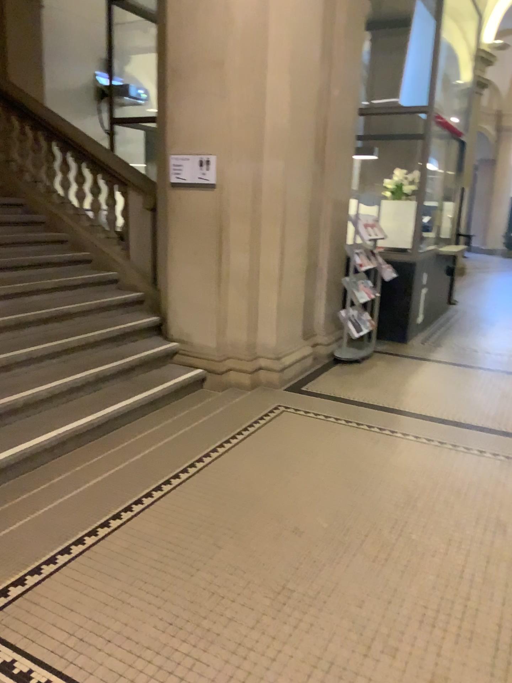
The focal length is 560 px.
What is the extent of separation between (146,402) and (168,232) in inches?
55.8

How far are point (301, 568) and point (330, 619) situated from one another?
1.00 ft

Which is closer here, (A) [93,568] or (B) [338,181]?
(A) [93,568]

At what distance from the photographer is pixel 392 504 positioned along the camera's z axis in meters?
2.92

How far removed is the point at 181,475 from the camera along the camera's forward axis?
311 centimetres

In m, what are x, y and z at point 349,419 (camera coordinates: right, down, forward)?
(0.69, 0.62, 4.07)

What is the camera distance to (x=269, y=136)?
431 cm

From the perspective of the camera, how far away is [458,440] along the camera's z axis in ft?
12.4

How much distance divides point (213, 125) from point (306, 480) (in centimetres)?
273

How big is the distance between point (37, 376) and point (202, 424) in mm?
1133

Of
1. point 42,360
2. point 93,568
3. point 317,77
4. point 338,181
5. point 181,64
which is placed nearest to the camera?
point 93,568

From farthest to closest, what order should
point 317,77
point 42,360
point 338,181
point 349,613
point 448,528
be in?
point 338,181 > point 317,77 > point 42,360 > point 448,528 > point 349,613

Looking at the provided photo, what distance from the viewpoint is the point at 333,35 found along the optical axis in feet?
14.8

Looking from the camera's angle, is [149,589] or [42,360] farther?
[42,360]

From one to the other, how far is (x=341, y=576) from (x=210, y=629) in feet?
2.03

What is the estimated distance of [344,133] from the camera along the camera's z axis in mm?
4824

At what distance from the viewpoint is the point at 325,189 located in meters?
4.86

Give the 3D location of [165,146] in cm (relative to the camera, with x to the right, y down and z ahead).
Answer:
(-70, -146, 436)

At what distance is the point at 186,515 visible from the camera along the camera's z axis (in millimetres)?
2715

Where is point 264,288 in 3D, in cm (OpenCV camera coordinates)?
(7, -37, 458)

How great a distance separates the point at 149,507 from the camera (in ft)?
9.07

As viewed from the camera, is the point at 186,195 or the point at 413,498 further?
the point at 186,195

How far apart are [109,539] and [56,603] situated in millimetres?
423
